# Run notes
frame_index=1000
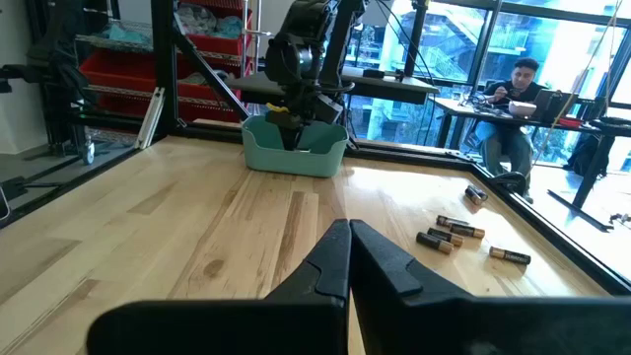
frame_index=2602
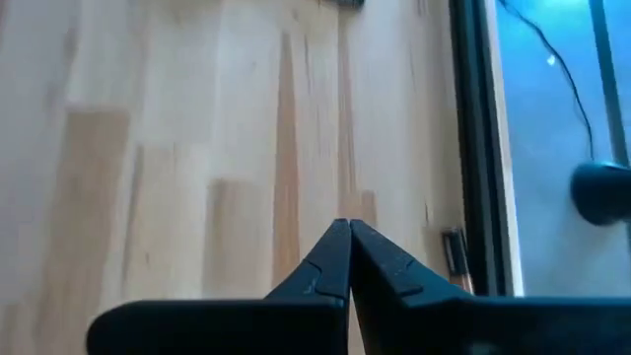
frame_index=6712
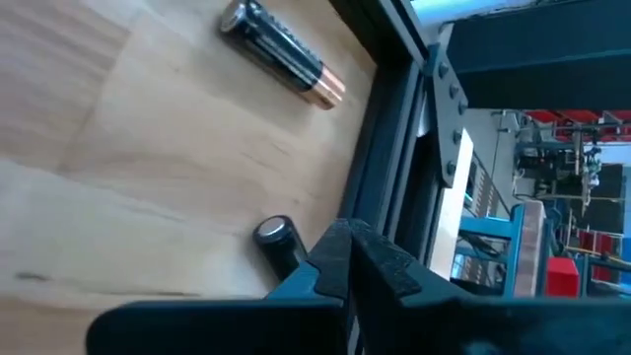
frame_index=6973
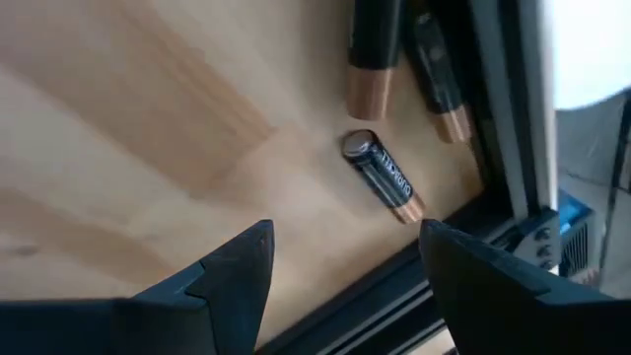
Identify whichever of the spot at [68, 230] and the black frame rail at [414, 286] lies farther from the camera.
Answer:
black frame rail at [414, 286]
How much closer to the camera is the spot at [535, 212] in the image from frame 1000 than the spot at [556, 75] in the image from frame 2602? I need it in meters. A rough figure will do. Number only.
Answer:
0.9
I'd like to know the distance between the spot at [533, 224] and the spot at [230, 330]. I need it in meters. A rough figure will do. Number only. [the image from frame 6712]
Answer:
1.1
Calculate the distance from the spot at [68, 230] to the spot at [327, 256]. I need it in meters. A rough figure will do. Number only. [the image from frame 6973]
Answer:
0.1
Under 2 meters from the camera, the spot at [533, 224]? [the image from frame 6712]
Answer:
yes
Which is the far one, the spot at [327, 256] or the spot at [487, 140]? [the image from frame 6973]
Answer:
spot at [327, 256]
